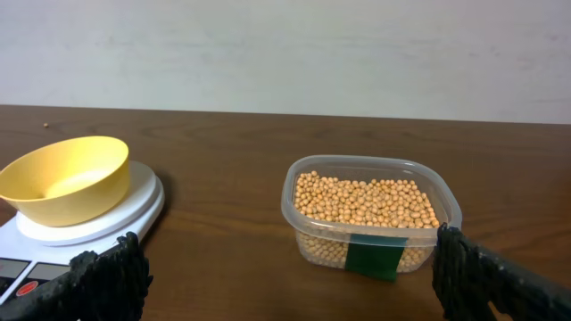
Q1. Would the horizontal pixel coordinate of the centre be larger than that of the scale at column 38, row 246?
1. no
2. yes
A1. 2.

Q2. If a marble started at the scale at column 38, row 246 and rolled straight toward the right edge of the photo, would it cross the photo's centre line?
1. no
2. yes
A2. 2.

